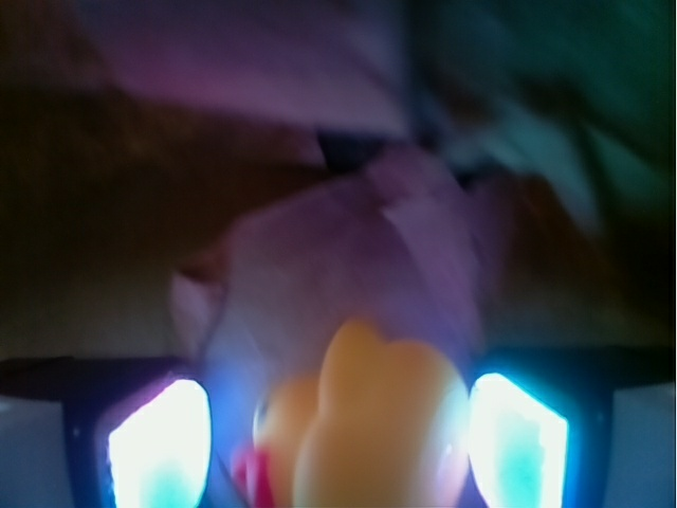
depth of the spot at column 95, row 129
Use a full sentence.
The scene depth at the spot at column 95, row 129 is 78 mm.

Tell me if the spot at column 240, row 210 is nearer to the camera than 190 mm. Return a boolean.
True

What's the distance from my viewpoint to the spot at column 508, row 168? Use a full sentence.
The spot at column 508, row 168 lies at roughly 87 mm from the camera.

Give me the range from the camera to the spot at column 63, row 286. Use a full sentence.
The distance between the lens and the spot at column 63, row 286 is 75 mm.

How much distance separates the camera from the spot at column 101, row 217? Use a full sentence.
Relative to the camera, the spot at column 101, row 217 sits at a depth of 78 mm.

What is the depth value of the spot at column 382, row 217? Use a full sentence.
The spot at column 382, row 217 has a depth from the camera of 83 mm.

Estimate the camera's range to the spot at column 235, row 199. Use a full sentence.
The camera sees the spot at column 235, row 199 at a depth of 85 mm.

